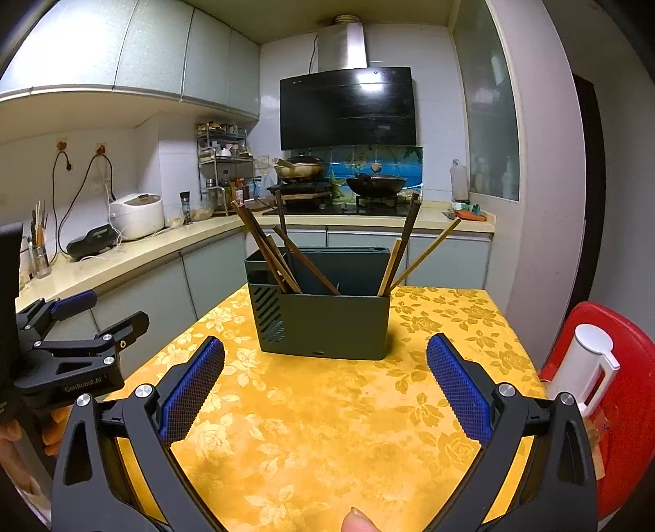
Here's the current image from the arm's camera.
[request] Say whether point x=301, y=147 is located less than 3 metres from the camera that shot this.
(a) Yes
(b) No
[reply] a
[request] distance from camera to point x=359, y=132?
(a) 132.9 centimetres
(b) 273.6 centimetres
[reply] a
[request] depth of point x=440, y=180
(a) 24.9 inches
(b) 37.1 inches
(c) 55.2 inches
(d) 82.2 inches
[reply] c
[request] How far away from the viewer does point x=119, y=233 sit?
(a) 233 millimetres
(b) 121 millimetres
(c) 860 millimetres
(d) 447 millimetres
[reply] c
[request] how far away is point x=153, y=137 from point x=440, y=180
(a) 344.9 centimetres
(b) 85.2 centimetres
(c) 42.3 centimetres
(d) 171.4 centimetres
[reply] d
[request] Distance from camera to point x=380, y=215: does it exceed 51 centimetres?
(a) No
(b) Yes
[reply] b
